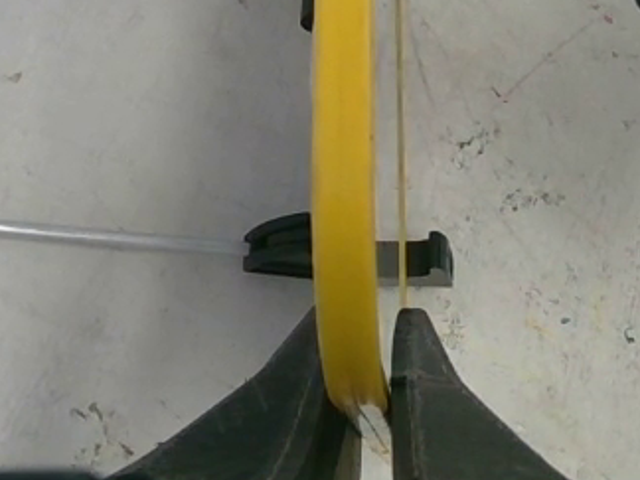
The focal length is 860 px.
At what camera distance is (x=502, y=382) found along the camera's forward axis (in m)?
0.312

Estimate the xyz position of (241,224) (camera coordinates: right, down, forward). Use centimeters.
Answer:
(-2.6, -0.5, 29.5)

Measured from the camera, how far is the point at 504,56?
0.354 meters

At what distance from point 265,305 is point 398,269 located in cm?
4.9

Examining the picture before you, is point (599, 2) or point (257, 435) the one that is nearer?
point (257, 435)

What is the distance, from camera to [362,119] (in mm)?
80

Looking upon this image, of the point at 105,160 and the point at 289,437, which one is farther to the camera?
the point at 105,160

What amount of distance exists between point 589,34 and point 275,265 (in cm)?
19.0

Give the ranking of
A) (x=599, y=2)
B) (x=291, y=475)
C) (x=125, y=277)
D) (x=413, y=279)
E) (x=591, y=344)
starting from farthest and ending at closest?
(x=599, y=2) > (x=591, y=344) > (x=413, y=279) > (x=125, y=277) > (x=291, y=475)

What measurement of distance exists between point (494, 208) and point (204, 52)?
0.124 meters

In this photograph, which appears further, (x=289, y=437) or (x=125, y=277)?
(x=125, y=277)

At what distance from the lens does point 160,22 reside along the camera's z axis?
0.305 meters

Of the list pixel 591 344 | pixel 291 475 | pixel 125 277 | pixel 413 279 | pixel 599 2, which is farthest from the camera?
pixel 599 2

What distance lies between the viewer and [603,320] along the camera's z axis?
0.334 meters

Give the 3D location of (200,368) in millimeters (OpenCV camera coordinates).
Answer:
(-37, 41, 277)

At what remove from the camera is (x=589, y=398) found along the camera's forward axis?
1.058 ft

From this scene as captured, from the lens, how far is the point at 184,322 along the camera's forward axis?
280 millimetres

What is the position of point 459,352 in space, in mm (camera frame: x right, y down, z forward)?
(51, 41, 309)

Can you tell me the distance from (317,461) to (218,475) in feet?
0.042

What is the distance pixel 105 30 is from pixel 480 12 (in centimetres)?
15.4

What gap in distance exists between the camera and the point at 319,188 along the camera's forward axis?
79 mm

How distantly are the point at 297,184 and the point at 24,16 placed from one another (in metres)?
0.105

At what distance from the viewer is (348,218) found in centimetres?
7.9
